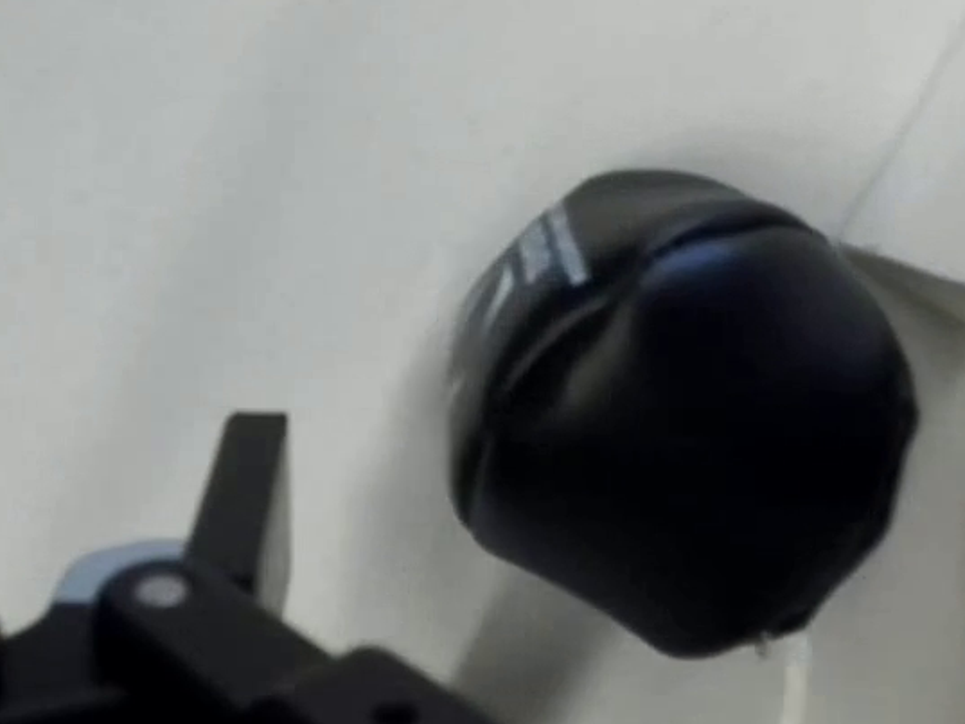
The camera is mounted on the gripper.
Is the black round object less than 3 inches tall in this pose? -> Yes.
